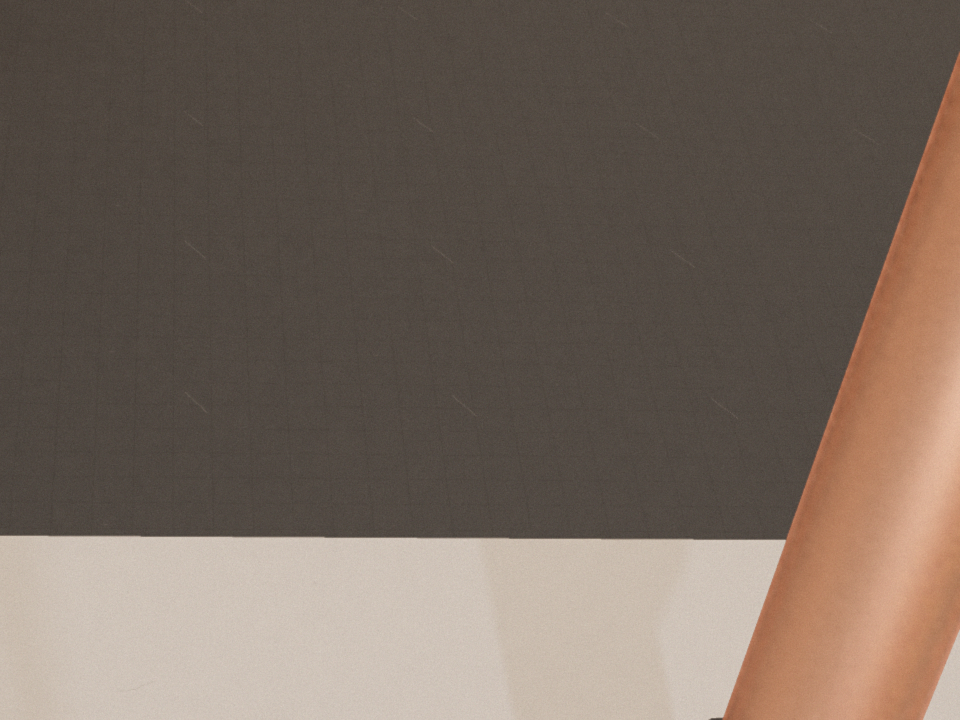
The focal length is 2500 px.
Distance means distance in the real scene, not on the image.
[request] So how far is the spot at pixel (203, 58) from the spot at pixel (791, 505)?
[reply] Roughly 0.88 m.
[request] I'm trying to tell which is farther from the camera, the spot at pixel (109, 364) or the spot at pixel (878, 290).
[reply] The spot at pixel (109, 364).
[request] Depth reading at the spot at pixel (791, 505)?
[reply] Roughly 2.14 m.
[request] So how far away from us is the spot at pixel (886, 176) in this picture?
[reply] Roughly 2.58 m.
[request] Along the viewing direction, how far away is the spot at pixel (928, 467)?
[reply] Roughly 0.55 m.
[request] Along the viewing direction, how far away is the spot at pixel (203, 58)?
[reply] Roughly 2.65 m.
